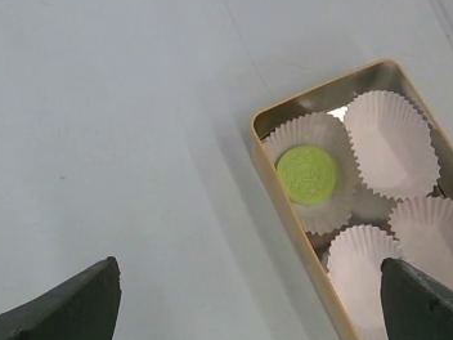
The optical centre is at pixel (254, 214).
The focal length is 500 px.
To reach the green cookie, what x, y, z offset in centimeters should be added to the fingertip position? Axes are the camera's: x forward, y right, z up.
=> (21.4, 4.0, 4.7)
